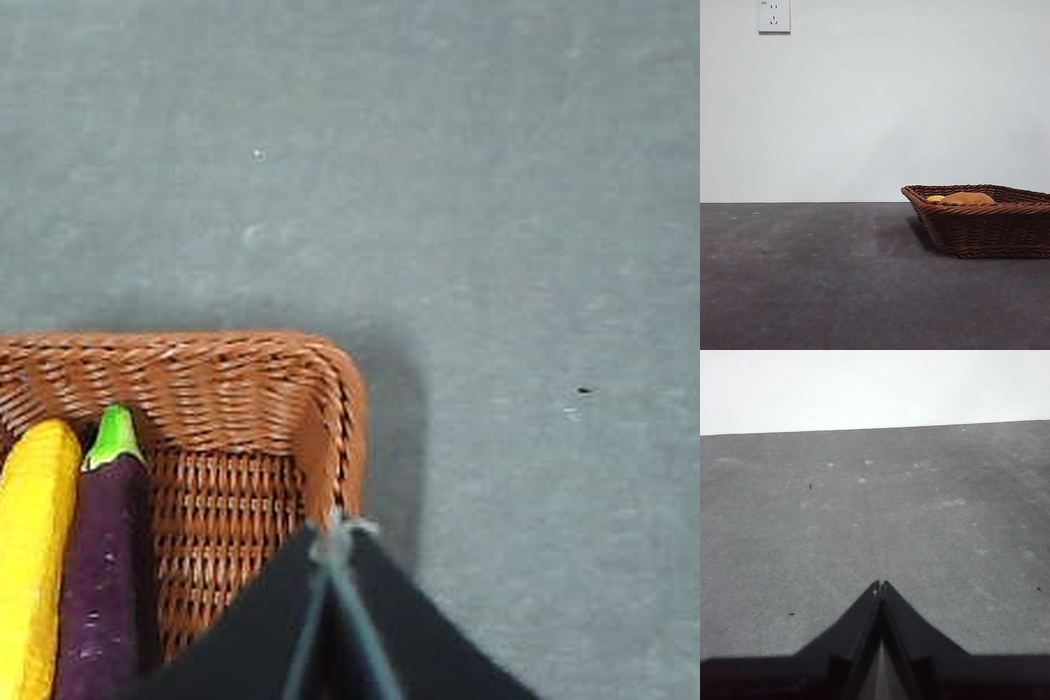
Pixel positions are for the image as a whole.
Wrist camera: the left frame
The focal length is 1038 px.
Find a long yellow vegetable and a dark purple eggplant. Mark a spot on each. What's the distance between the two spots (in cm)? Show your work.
Long yellow vegetable: at (17, 583), depth ≈ 41.2 cm
Dark purple eggplant: at (104, 583), depth ≈ 41.0 cm
Offset across the image ≈ 3.5 cm
Depth offset = 41.2 − 41.0 = 0.2 cm
Distance = √(offset across the image² + depth offset²) = √(3.5² + 0.2²) = 3.5 cm
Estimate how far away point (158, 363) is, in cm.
44.0
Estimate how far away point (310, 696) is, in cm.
10.4
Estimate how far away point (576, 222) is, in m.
0.53
